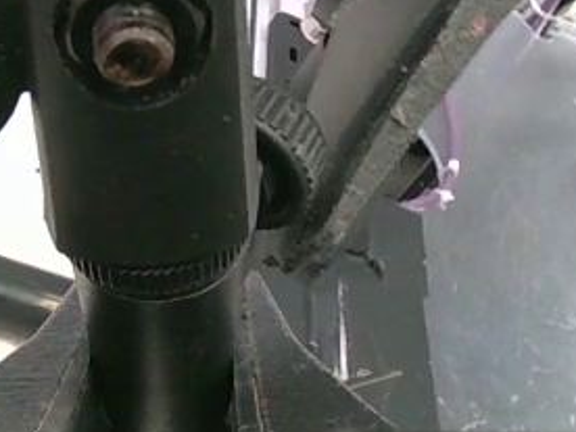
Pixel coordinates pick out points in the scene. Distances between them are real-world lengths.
What's the straight distance from the point at (552, 184) over to the point at (124, 282)? -> Approximately 0.624 meters.
From where this photo was taken, how far away is the point at (314, 420)? -> 0.083 meters from the camera.
please estimate depth for the point at (145, 368) -> The point at (145, 368) sits about 0.091 meters away.
What is the distance between the camera and the point at (451, 65)? -> Approximately 0.111 meters.
